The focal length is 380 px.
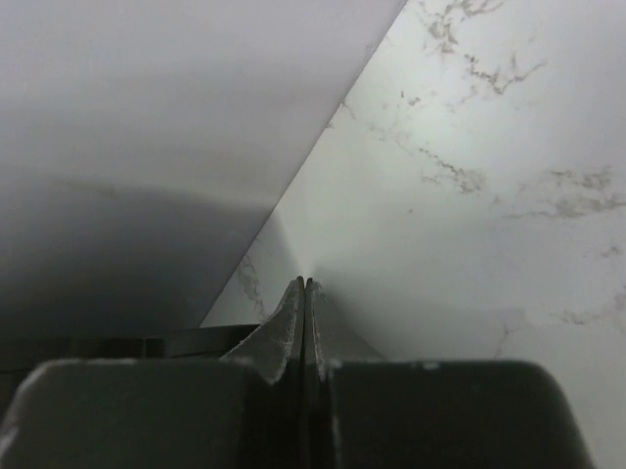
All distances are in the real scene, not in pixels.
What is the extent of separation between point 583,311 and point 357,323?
0.234 ft

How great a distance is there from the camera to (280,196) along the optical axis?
0.613 feet

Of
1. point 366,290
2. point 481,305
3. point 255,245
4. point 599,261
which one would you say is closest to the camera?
point 599,261

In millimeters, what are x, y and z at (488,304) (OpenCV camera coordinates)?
(45, 18, 97)

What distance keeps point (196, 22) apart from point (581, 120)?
0.106m

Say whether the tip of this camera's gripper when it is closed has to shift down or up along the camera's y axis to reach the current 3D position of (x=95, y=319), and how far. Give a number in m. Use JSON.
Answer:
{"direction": "down", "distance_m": 0.029}

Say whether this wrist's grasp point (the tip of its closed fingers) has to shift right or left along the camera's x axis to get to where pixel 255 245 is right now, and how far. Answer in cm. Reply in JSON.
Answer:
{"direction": "left", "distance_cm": 2.8}

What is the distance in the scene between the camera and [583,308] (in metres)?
0.080

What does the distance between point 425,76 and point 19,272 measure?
19.0 centimetres

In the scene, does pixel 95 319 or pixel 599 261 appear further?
pixel 95 319

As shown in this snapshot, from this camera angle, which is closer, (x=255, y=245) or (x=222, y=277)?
(x=255, y=245)

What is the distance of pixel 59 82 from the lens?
11.5cm

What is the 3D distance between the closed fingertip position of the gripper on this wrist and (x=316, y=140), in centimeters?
6.4

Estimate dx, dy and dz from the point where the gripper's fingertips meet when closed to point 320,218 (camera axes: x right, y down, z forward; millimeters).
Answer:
(6, -28, 9)

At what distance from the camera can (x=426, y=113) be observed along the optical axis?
0.117m

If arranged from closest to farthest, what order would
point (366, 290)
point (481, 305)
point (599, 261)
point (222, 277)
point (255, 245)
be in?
point (599, 261), point (481, 305), point (366, 290), point (255, 245), point (222, 277)

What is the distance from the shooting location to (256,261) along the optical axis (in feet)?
0.663

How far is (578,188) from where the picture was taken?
82mm

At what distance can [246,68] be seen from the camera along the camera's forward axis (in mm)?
131

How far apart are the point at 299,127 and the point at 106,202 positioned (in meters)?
0.086

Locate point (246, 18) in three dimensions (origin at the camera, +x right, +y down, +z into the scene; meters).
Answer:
(-0.020, -0.067, 0.117)

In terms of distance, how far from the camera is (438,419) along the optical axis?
0.031 metres

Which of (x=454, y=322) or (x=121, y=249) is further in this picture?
(x=121, y=249)

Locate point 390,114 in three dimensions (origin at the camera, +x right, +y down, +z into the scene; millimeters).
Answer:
(27, -41, 130)

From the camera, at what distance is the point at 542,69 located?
9.0cm

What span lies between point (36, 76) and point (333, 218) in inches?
4.18

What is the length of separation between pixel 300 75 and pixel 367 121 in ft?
0.096
